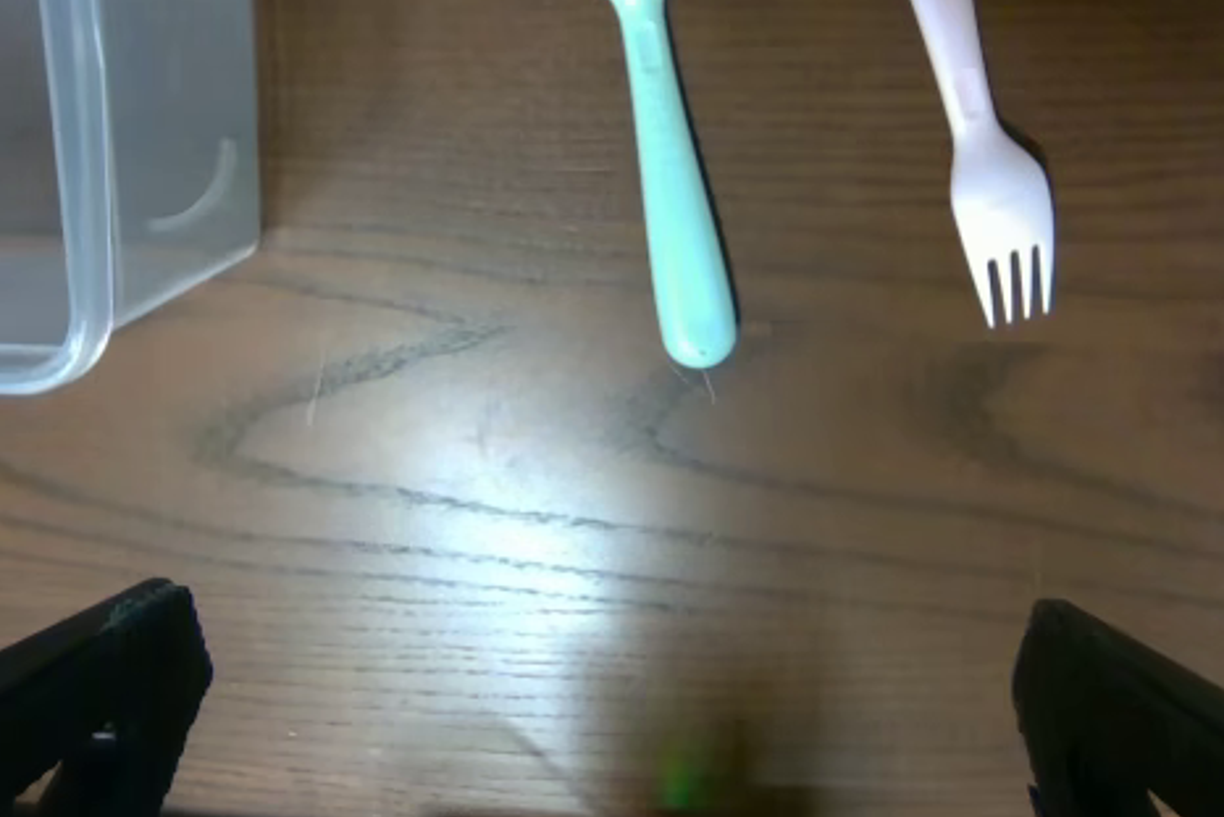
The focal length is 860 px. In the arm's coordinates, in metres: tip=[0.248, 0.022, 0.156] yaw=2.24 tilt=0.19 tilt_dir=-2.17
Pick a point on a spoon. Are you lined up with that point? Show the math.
Spoon: pixel (699, 313)
Spot straight below the gripper: (632, 328)
Gap right in the picture ≈ 0.020 m
Gap up in the picture ≈ 0.006 m
Picture right, in the arm's axes = (cos(yaw), sin(yaw)) = (cos(2.24), sin(2.24)) = (-0.620, 0.784)
Picture up, in the arm's axes = (-sin(yaw), cos(yaw)) = (-0.784, -0.620)
Move = gap right × picture right + gap up × picture up = 0.020 × (-0.620, 0.784) + 0.006 × (-0.784, -0.620) = (-0.017, 0.012) m
Target = tip + move = (0.248, 0.022) + (-0.017, 0.012) = (0.231, 0.034) m
Distance to move = √((-0.017)² + 0.012²) = 0.021 m
Lined up (within 0.02 m)? 0.021 ≥ 0.02, so no
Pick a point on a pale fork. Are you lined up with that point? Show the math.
Pale fork: pixel (1004, 198)
Spot straight below the gripper: (632, 328)
Gap right in the picture ≈ 0.101 m
Gap up in the picture ≈ 0.041 m
Picture right, in the arm's axes = (cos(yaw), sin(yaw)) = (cos(2.24), sin(2.24)) = (-0.620, 0.784)
Picture up, in the arm's axes = (-sin(yaw), cos(yaw)) = (-0.784, -0.620)
Move = gap right × picture right + gap up × picture up = 0.101 × (-0.620, 0.784) + 0.041 × (-0.784, -0.620) = (-0.095, 0.054) m
Target = tip + move = (0.248, 0.022) + (-0.095, 0.054) = (0.153, 0.076) m
Distance to move = √((-0.095)² + 0.054²) = 0.109 m
Lined up (within 0.02 m)? 0.109 ≥ 0.02, so no
